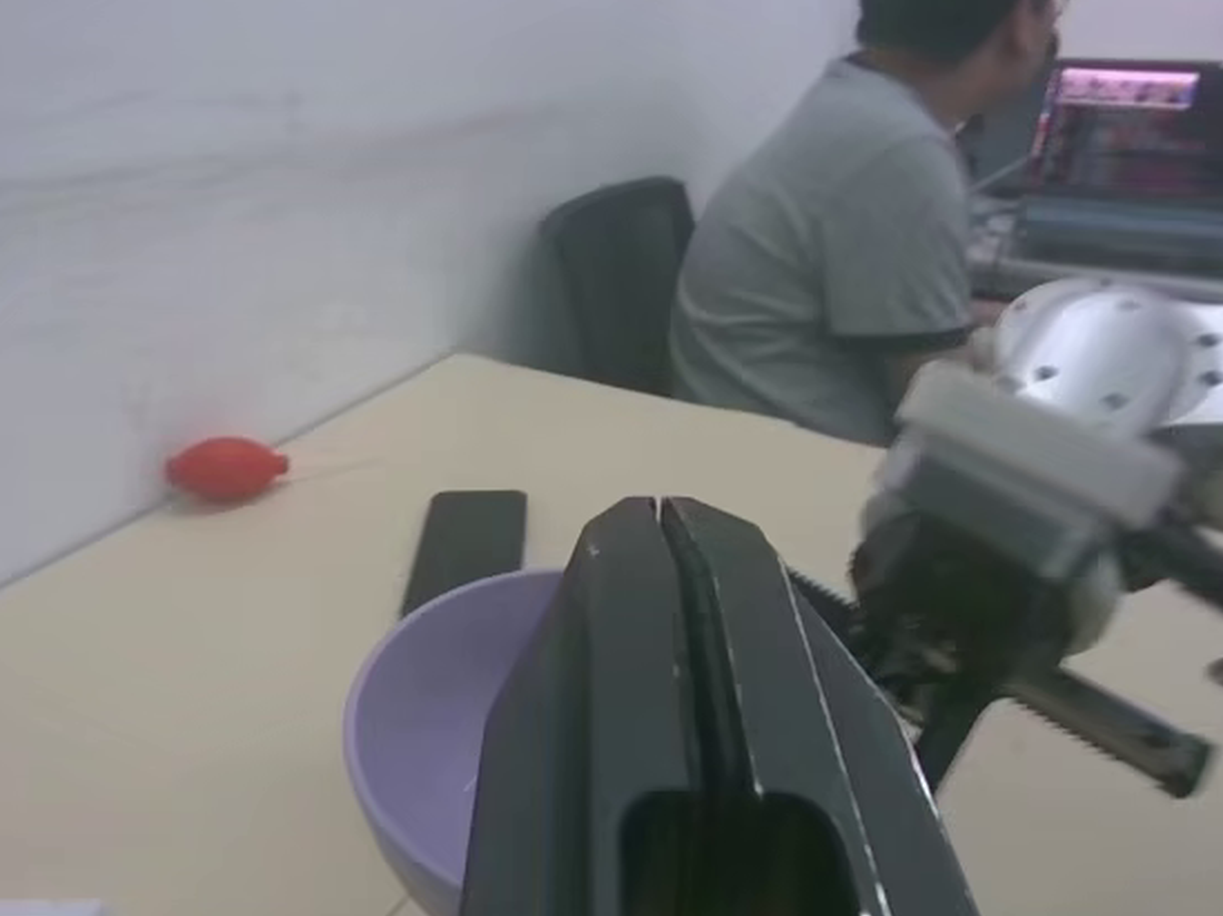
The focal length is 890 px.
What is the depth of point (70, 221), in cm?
54.1
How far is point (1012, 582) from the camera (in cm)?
18.0
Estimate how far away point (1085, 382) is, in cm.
23.6
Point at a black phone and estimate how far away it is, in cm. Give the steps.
Location: (462, 542)
Opposite edges: (415, 553), (522, 553)
Size in the image = 522 - 415 = 107 px
Real size ~ 7.1 cm
Distance = focal length * real size / size in the image = 890 * 7.1 / 107 = 59.1 cm
